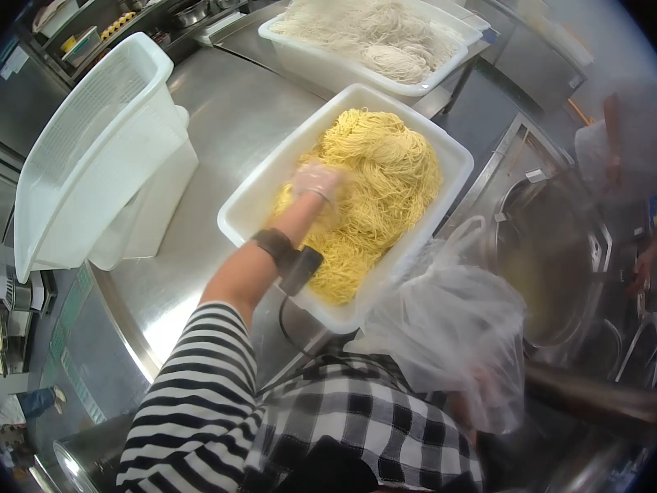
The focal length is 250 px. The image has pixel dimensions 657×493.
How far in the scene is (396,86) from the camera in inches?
17.65

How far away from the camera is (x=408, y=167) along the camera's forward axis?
44.4cm

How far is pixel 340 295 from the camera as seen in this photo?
48.0 centimetres

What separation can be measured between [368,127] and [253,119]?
454 mm

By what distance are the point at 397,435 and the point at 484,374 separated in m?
0.122

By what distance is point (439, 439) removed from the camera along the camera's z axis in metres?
0.181

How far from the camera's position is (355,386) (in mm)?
225

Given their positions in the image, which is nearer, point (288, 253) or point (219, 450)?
point (219, 450)

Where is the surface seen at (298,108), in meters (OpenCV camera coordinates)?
(-0.099, -0.463, 0.756)

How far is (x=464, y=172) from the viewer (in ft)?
1.471

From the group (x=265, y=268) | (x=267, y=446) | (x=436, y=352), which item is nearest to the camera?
(x=267, y=446)

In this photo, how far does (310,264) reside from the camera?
0.346 metres

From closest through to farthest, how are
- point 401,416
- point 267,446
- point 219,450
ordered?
point 219,450 → point 267,446 → point 401,416

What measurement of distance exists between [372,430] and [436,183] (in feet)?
1.532

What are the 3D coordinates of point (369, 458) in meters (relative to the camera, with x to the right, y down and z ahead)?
(0.034, 0.169, 0.146)

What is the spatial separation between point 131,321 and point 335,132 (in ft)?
2.407

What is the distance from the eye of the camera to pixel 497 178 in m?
0.599

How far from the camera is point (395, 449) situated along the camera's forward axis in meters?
0.167

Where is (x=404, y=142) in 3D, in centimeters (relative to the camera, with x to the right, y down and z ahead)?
(14.2, -19.6, 43.1)

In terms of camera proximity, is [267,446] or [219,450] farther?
[267,446]

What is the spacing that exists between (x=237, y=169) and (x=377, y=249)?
415 mm

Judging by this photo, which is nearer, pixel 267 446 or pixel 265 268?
pixel 267 446

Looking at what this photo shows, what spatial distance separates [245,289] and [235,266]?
0.032 m
